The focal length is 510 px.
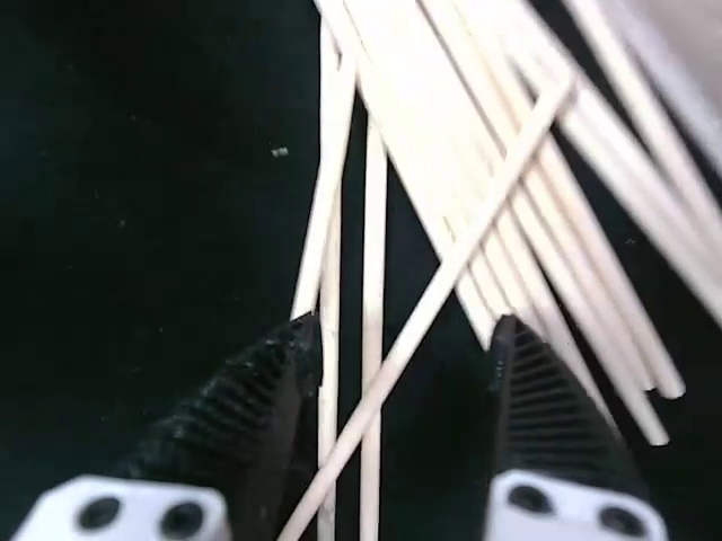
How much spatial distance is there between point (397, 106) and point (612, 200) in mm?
64

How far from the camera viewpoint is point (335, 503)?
6.31 inches

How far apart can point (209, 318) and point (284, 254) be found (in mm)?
30

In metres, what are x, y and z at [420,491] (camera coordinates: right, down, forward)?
(0.021, 0.072, 0.161)

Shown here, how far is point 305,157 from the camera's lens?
13.8 cm

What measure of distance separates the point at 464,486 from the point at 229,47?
5.68 inches

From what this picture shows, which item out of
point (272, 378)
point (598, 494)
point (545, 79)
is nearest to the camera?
point (598, 494)

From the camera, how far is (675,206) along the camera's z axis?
142 mm

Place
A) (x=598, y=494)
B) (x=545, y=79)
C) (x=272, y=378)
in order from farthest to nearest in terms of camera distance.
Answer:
(x=545, y=79) > (x=272, y=378) > (x=598, y=494)

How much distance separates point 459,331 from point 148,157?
10.0cm

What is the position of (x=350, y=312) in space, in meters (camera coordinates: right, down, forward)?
(-0.001, 0.014, 0.148)

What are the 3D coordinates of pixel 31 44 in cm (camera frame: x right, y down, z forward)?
(-8.3, -5.7, 13.2)

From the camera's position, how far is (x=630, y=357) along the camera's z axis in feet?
0.493

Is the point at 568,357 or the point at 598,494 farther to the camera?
the point at 568,357

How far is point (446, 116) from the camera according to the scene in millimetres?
135

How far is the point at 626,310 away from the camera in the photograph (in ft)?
0.482

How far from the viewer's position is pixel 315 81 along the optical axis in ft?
0.440

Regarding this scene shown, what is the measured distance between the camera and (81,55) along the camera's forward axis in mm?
133

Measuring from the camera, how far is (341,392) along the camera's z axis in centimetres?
15.4

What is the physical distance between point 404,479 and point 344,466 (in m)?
0.019

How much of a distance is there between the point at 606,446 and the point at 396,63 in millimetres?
99

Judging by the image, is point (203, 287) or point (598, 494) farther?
point (203, 287)

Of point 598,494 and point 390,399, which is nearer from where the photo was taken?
point 598,494
